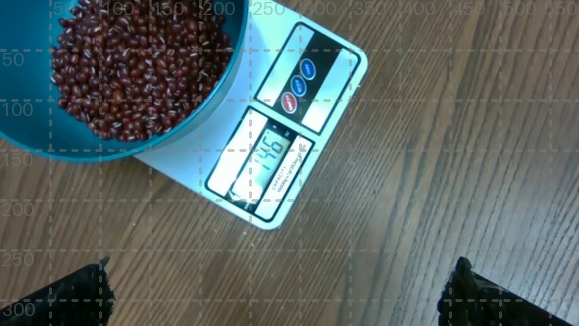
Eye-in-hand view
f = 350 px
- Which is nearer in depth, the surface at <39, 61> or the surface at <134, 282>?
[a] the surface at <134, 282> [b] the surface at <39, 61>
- [b] the surface at <39, 61>
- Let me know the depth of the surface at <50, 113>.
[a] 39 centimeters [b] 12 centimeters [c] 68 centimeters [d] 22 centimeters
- [d] 22 centimeters
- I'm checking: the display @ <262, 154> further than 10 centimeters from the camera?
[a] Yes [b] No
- [a] Yes
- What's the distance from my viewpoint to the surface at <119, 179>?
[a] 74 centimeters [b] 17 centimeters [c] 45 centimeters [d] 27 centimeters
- [d] 27 centimeters
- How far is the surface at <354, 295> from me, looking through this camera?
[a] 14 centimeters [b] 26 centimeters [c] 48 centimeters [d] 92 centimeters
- [b] 26 centimeters
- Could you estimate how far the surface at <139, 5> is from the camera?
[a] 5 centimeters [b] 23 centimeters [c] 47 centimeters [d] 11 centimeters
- [b] 23 centimeters
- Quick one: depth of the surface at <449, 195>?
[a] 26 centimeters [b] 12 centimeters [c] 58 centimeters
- [a] 26 centimeters
